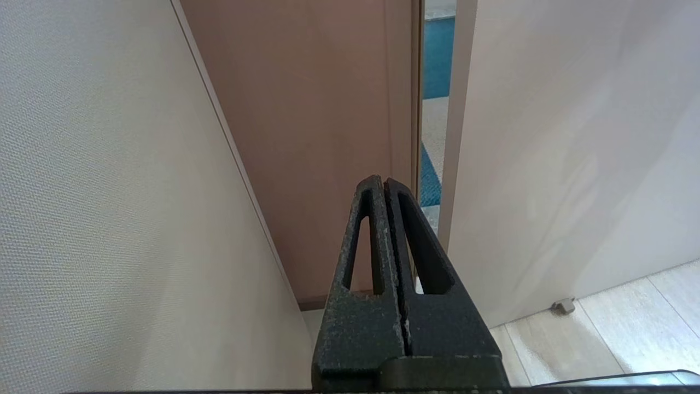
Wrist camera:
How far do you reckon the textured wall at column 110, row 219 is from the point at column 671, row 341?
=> 1.081 metres
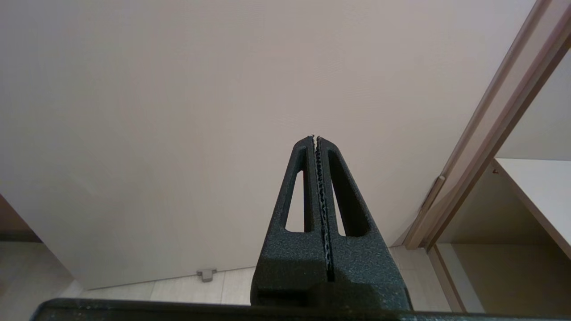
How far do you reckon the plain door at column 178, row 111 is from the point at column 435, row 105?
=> 0.415 metres
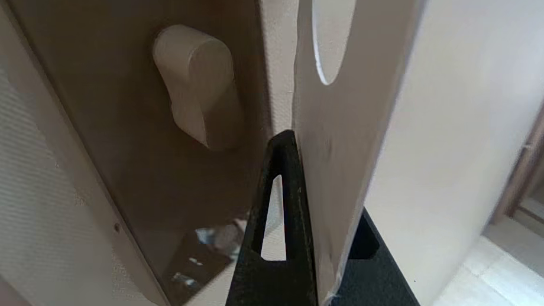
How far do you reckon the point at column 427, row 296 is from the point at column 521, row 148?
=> 0.449 metres
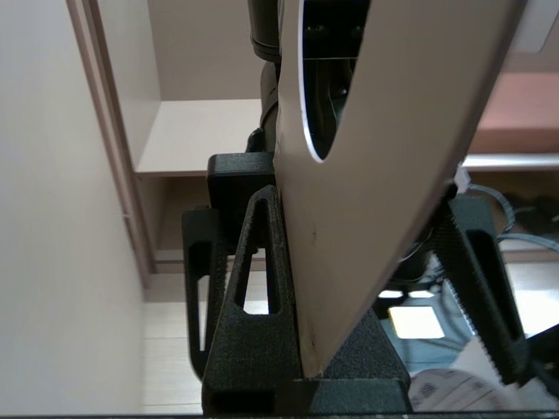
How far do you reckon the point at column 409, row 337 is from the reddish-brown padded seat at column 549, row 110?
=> 1.062 metres
